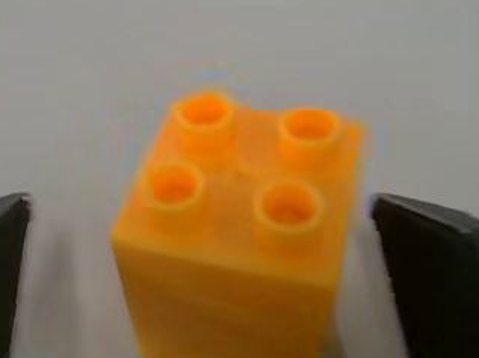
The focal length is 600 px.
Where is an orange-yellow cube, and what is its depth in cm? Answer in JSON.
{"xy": [230, 231], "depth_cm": 8.5}
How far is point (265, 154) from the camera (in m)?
0.09
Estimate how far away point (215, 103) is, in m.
0.10
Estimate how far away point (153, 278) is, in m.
0.09
